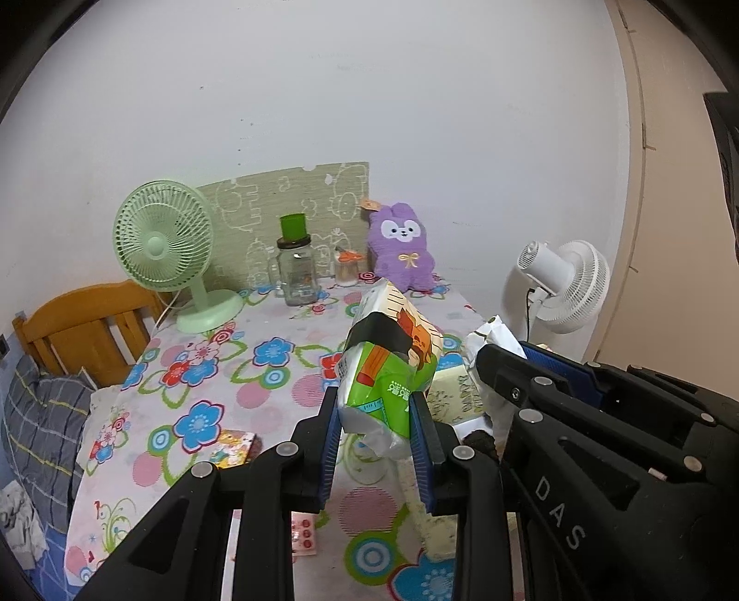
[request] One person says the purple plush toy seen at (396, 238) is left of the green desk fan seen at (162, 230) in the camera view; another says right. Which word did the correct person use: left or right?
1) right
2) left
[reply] 1)
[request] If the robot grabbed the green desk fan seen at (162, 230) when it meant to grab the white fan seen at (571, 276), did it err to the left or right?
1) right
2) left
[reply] 2)
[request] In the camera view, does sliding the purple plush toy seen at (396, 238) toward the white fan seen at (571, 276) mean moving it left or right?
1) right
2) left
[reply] 1)
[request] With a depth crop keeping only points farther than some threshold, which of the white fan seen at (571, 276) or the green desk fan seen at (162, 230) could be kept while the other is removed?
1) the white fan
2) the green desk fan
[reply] 1)
